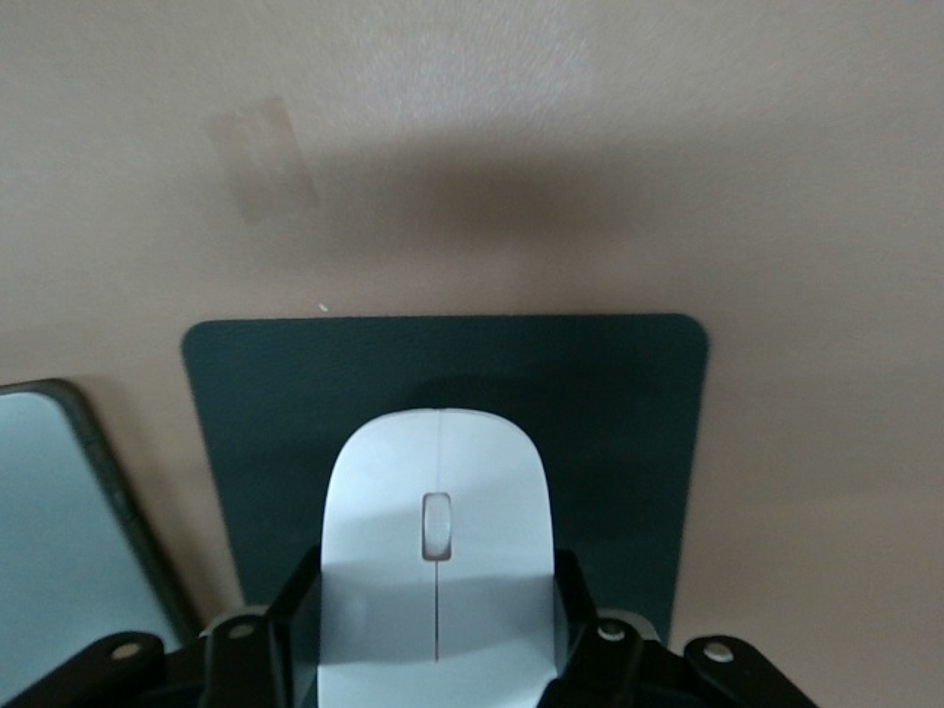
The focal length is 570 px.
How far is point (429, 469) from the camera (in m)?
0.147
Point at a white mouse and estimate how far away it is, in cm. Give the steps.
Position in the image: (438, 533)
Edge pixels: (322, 558), (552, 558)
Apparent span = 552 - 322 = 230 px
Actual span ≈ 5.7 cm
Depth = focal length · actual span / apparent span = 570 · 5.7 / 230 = 14.1 cm
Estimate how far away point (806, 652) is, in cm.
21.4
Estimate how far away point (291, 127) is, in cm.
15.1
